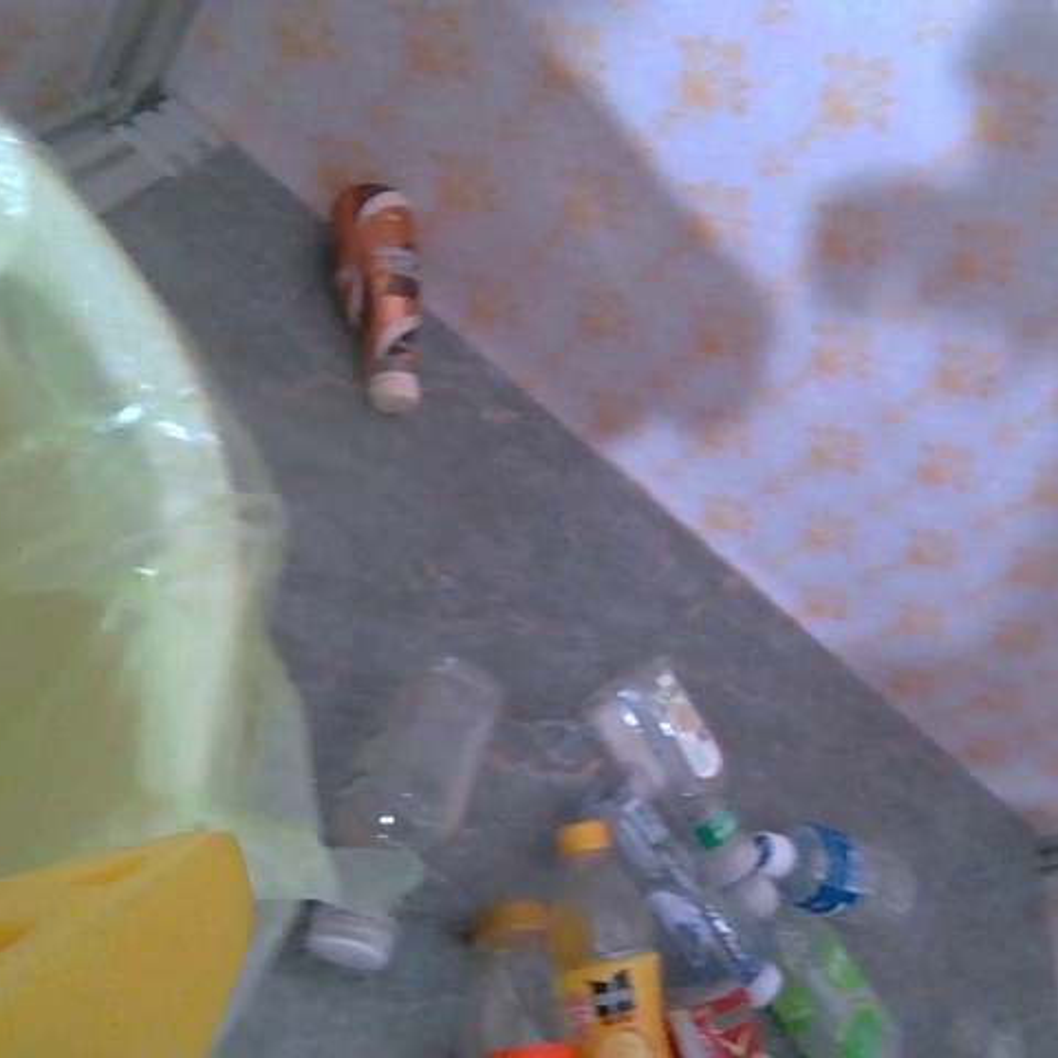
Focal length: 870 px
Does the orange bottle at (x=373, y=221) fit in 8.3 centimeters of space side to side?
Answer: yes
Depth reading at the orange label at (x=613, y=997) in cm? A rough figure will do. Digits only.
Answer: 47
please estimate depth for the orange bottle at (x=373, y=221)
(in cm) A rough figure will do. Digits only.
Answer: 61
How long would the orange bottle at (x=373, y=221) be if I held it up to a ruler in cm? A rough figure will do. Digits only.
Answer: 17
